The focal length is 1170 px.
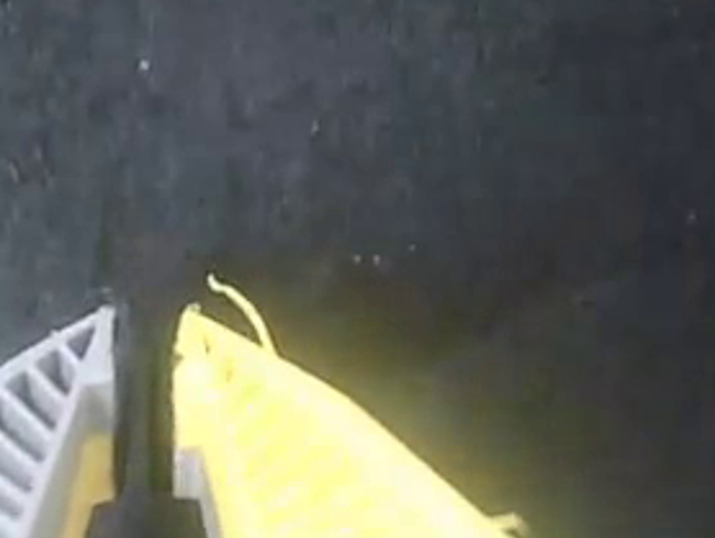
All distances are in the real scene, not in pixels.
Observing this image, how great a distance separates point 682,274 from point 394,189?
0.036 m

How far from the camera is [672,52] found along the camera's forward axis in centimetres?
14.0

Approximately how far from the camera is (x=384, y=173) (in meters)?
0.133

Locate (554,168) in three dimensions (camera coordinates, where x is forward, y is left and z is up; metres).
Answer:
(0.141, -0.023, 0.012)

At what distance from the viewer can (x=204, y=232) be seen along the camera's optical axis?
0.435 ft

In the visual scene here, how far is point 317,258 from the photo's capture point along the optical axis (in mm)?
134

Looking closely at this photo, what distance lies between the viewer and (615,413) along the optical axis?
140mm

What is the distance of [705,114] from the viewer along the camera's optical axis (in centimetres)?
14.1

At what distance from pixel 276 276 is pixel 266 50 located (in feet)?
0.085

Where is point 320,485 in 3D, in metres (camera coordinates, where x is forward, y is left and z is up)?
(0.103, 0.003, -0.018)

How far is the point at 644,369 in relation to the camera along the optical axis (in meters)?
0.143

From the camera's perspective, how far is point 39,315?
0.134 meters

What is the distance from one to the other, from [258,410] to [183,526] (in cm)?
2.9

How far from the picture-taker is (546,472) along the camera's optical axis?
0.446 feet

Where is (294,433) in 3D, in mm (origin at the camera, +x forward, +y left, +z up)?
(110, 6, -15)

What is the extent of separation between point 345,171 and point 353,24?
0.67 inches

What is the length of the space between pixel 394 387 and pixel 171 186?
34 mm

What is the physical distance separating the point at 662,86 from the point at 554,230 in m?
0.021
